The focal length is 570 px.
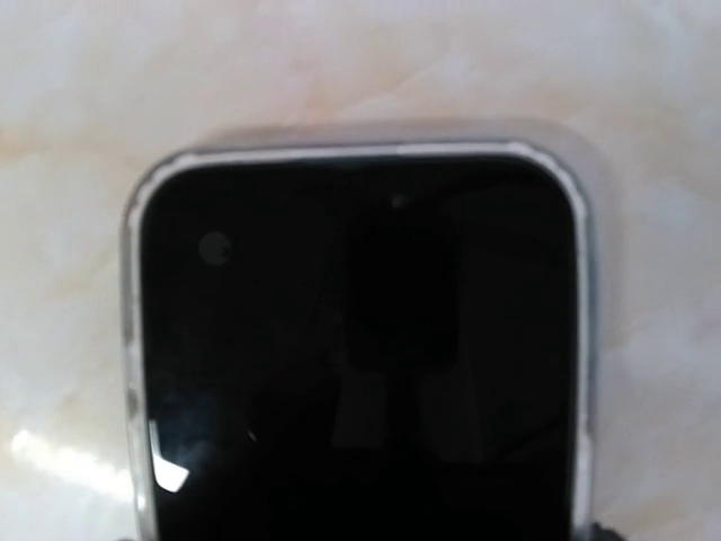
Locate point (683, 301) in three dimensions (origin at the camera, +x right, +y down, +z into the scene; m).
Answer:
(0.059, 0.005, 0.095)

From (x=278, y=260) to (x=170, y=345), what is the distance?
0.023m

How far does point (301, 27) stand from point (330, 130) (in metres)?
0.020

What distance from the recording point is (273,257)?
9.1cm

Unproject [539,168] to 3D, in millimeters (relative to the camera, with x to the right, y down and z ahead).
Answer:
(30, -17, 90)

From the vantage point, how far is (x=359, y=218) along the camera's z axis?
3.57 inches

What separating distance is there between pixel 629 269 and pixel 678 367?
2.1 cm

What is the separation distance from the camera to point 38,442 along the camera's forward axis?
0.099 m

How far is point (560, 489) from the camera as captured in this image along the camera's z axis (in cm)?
9.0

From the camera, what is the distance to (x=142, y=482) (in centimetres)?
9.5

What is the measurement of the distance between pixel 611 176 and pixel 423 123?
0.035 meters

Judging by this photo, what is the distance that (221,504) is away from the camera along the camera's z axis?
3.62 inches

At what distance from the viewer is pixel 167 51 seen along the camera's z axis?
98mm

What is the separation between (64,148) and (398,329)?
2.72 inches

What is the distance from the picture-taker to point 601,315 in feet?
0.314

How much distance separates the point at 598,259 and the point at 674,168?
2.3 centimetres

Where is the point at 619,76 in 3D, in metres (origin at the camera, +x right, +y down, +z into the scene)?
(0.048, -0.035, 0.096)

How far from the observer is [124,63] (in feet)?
0.323
